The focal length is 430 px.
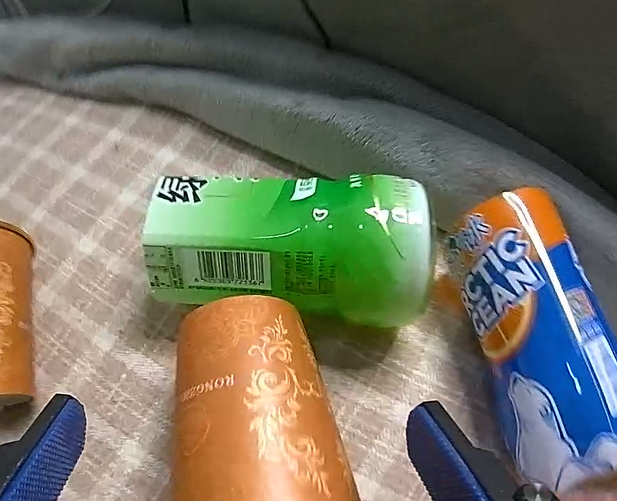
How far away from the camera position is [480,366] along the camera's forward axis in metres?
0.202

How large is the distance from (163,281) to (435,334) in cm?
13.5

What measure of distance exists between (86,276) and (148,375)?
2.83 inches

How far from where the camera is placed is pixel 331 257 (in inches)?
6.51

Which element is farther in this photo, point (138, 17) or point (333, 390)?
point (138, 17)

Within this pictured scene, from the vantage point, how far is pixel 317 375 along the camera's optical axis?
156 millimetres

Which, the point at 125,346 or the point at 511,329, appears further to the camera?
the point at 125,346

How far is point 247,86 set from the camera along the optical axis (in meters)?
0.245

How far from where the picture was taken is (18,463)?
0.065 m

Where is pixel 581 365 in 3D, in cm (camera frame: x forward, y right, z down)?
(13.8, 10.9, 4.1)

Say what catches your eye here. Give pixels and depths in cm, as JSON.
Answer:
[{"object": "green bottle", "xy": [288, 257], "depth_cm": 16.7}, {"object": "blue-and-orange bottle", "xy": [545, 347], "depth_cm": 14.9}]

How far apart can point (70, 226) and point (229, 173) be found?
10.5 centimetres

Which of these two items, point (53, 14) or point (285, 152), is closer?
point (285, 152)

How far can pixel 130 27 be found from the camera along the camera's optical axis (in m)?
0.266

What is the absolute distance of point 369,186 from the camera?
0.567 feet

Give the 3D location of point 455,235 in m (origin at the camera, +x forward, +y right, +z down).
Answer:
(0.189, 0.068, -0.007)

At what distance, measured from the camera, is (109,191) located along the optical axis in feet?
0.815

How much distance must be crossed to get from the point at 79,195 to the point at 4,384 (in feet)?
0.458
